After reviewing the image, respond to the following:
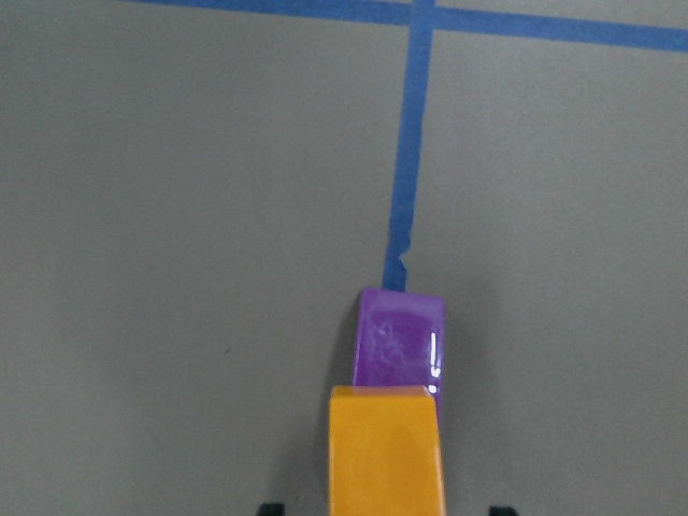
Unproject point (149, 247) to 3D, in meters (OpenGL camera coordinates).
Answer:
(-0.081, 0.004, -0.207)

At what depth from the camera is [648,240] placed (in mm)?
204

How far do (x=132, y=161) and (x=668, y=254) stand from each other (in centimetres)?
22.5

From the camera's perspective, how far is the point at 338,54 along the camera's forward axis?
0.693 ft

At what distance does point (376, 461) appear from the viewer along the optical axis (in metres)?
0.146

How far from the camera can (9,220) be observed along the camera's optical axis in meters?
0.209

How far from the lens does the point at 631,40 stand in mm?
209

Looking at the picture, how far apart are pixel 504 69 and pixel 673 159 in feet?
0.260

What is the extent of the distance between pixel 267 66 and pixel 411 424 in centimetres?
15.5

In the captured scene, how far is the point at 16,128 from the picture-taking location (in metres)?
0.212

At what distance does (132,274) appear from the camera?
0.206m

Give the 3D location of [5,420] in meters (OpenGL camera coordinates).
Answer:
(-0.139, -0.068, -0.203)

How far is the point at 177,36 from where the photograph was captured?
0.700 feet

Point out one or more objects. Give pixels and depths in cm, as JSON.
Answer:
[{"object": "purple block", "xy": [399, 338], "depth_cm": 17.8}, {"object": "orange trapezoid", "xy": [385, 452], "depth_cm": 14.7}]

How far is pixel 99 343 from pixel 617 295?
0.213 meters
